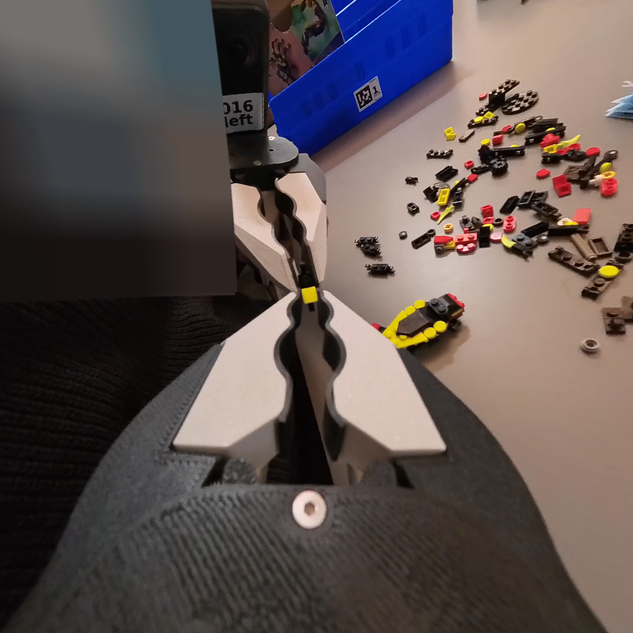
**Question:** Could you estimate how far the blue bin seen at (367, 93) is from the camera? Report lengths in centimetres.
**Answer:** That's 43.5 cm.

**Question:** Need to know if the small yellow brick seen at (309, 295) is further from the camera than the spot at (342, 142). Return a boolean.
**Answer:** false

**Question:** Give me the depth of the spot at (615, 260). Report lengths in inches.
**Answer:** Approximately 7.2 in.

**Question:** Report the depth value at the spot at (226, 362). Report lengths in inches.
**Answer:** The camera is 3.4 in from the spot at (226, 362).

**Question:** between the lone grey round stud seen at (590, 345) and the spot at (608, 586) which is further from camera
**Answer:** The lone grey round stud seen at (590, 345) is the farther one.

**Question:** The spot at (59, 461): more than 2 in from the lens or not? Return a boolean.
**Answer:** true

